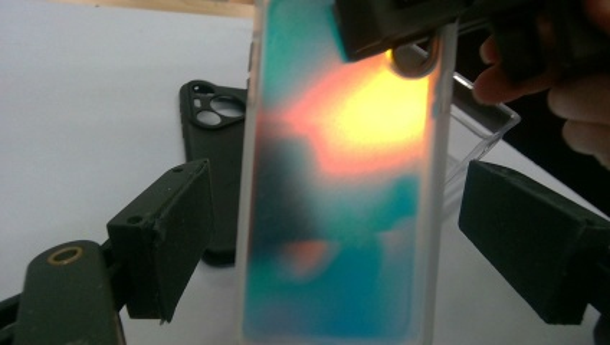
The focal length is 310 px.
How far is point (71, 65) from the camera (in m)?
0.242
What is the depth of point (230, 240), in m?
0.172
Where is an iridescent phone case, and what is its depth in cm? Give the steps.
Location: (348, 120)
Edge pixels: (244, 168), (441, 184)
Span in pixels = √((441 − 244)² + (184 − 168)²) = 198 px
Actual span ≈ 7.2 cm
Depth = focal length × actual span ÷ span in pixels = 310 × 7.2 ÷ 198 = 11.3 cm
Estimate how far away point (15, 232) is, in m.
0.147
